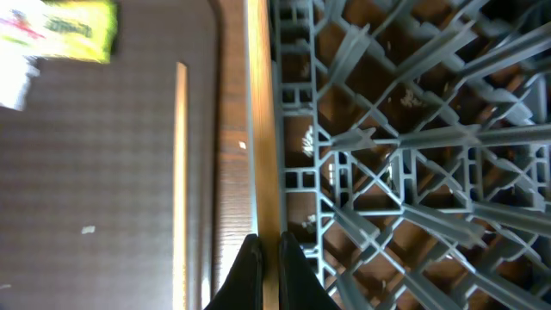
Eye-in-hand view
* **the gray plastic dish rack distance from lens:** 0.149 meters
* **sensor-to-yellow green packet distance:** 0.239 meters
